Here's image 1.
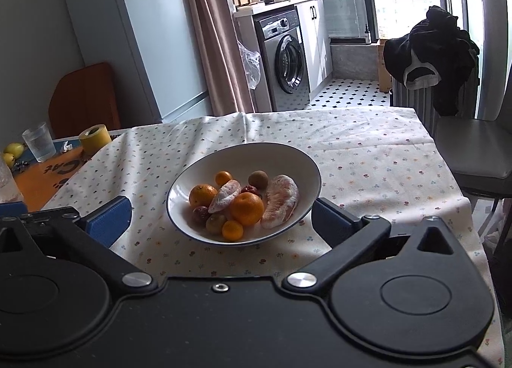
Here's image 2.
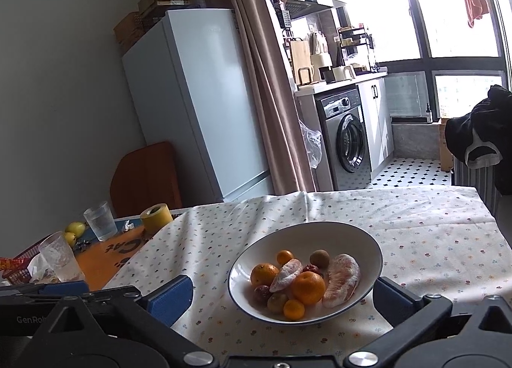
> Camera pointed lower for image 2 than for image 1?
no
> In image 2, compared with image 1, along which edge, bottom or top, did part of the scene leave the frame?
bottom
